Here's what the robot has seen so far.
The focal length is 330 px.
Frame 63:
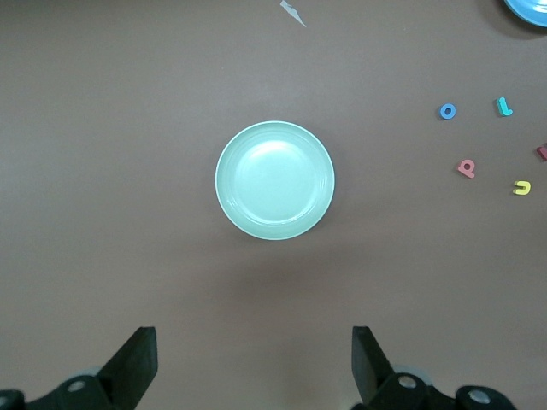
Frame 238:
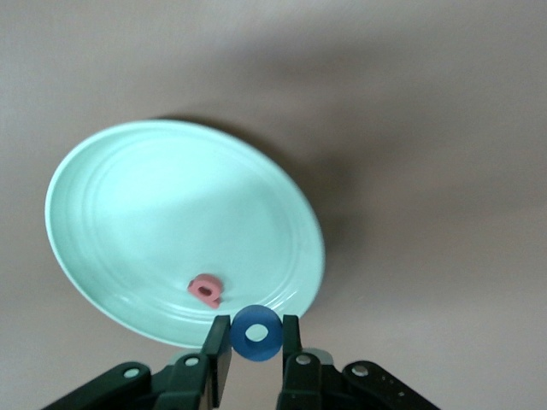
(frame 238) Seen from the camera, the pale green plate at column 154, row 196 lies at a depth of twenty-four centimetres.
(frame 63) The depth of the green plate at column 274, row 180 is fifty-seven centimetres.
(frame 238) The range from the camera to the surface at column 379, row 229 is twenty-four centimetres.
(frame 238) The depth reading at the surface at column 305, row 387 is ten centimetres.
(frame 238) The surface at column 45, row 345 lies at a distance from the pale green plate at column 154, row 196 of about twenty-four centimetres.
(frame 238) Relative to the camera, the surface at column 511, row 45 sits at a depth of eighteen centimetres.
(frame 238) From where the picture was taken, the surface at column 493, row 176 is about twenty-one centimetres away.
